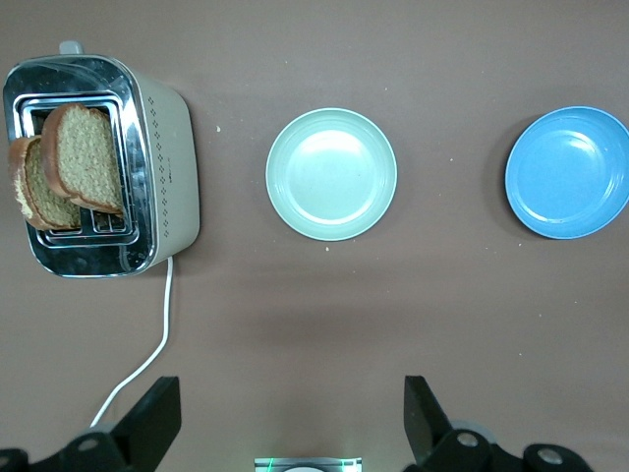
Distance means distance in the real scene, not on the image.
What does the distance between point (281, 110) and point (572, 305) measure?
1.877ft

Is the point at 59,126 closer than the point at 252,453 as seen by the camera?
Yes

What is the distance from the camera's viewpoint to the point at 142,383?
669mm

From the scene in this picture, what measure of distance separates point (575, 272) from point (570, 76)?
0.307m

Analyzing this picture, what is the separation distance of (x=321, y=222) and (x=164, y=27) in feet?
1.238

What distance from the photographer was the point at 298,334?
0.647 meters

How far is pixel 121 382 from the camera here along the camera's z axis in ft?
2.191

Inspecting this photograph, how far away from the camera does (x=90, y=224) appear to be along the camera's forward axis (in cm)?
43.6

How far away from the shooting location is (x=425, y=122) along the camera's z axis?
58.3 cm

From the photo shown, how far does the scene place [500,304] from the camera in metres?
0.631

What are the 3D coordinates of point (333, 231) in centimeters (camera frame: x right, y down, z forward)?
(2.5, -1.3, 60.2)

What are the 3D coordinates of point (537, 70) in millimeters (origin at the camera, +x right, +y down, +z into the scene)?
(329, -255, 565)

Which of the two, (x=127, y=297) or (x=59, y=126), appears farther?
(x=127, y=297)

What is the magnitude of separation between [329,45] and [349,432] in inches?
25.43

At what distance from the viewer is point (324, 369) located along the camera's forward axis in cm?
65.8

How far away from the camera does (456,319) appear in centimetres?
63.8

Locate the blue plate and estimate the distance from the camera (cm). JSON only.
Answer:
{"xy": [568, 172], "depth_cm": 58.3}

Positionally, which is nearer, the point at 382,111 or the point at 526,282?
the point at 382,111
